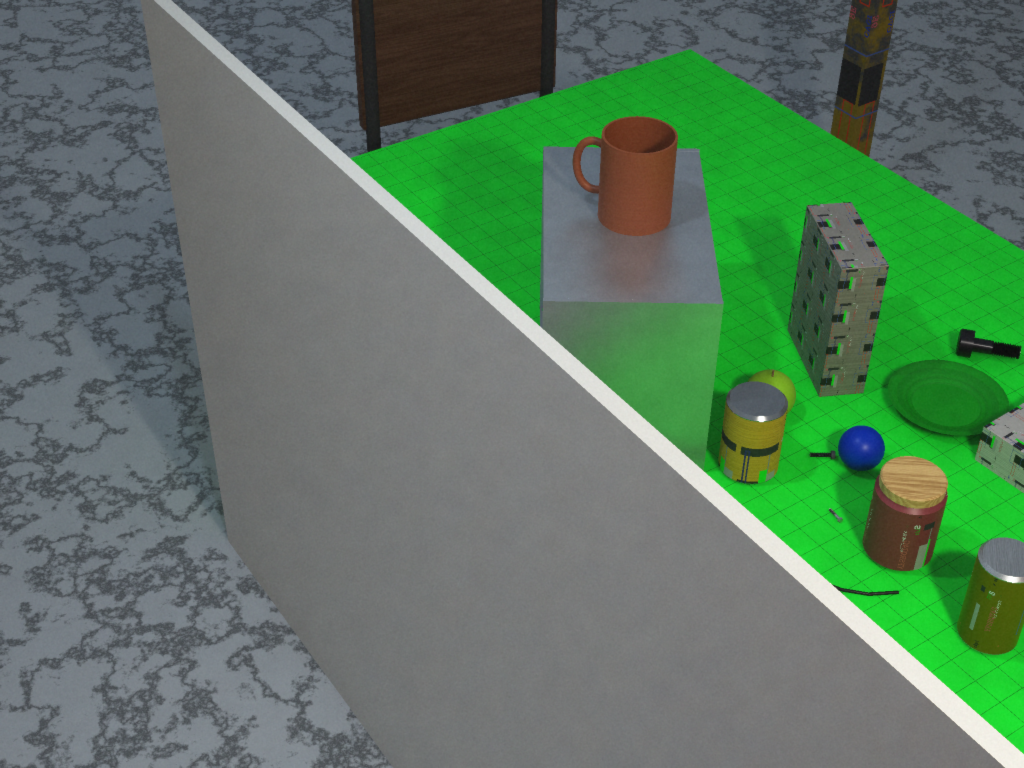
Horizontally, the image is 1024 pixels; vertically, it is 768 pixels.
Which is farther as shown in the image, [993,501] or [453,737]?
[453,737]

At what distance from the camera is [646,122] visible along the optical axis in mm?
1782

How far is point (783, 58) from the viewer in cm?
428.0

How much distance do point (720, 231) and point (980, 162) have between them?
6.044 feet

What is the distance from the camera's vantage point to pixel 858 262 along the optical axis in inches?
72.30

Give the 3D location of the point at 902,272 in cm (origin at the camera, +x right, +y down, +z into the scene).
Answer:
(57.5, -16.4, 218.0)

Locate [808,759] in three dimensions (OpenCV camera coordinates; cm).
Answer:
(25.7, 32.5, 128.4)

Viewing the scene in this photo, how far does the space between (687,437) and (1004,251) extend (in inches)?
28.46

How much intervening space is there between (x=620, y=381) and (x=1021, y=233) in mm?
2165

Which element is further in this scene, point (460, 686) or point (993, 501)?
point (460, 686)

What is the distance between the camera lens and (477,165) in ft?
7.90

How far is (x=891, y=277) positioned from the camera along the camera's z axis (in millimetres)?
2170

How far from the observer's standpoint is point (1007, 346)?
2.00m

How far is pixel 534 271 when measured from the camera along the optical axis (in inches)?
85.66

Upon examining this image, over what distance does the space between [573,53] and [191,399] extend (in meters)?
1.78

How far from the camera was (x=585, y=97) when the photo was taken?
8.486 feet

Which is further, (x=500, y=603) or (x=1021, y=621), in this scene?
(x=500, y=603)
